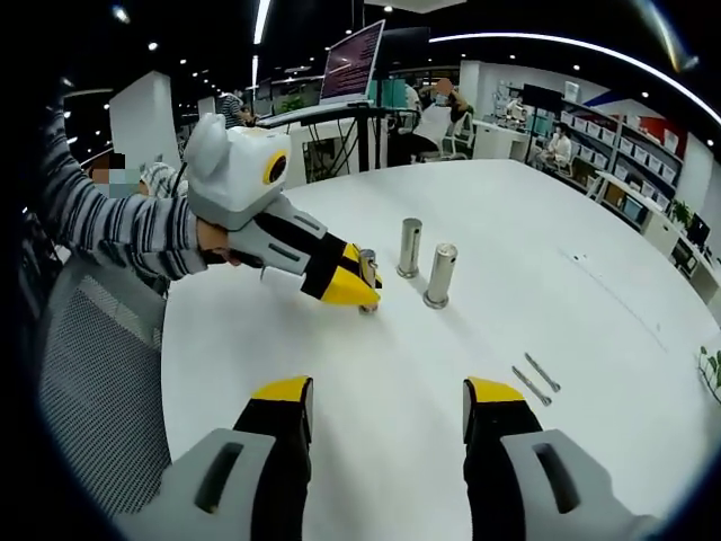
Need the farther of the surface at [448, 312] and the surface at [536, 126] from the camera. surface at [536, 126]
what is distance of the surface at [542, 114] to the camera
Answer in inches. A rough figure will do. 115
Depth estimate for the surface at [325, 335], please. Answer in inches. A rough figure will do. 8
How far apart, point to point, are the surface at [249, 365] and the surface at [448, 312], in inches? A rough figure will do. 8
